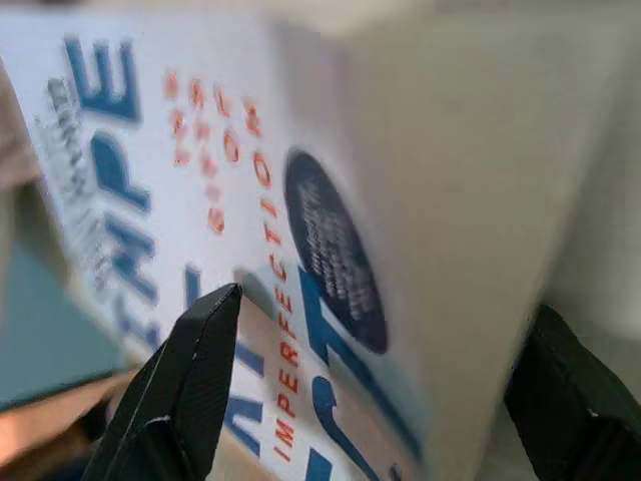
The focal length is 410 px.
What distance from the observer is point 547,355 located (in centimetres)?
7.3

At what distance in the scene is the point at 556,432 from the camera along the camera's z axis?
0.074 m

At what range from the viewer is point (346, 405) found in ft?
0.340

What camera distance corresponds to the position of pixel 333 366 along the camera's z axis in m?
0.101

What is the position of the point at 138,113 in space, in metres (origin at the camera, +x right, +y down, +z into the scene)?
(-0.051, -0.033, 0.113)

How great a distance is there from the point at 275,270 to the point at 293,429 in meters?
0.053

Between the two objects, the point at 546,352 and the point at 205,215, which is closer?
the point at 546,352

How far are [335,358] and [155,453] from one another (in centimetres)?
4.5

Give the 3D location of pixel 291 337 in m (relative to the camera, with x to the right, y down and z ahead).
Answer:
(-0.008, 0.027, 0.107)

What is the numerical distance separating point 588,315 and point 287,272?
6.3 cm

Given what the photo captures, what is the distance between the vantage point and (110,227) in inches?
5.82

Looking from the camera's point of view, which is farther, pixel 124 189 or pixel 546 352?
pixel 124 189

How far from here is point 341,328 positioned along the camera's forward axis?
0.304 feet

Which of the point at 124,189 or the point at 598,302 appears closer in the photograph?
the point at 598,302

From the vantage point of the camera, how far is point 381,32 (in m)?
0.083

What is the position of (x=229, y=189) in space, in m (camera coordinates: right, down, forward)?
(-0.023, -0.011, 0.100)

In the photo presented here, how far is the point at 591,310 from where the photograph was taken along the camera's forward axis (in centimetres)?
7.6

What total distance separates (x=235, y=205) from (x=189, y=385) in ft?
0.146

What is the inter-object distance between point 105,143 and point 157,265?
0.139ft

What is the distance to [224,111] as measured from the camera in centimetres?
8.9

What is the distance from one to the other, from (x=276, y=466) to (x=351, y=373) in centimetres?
5.7
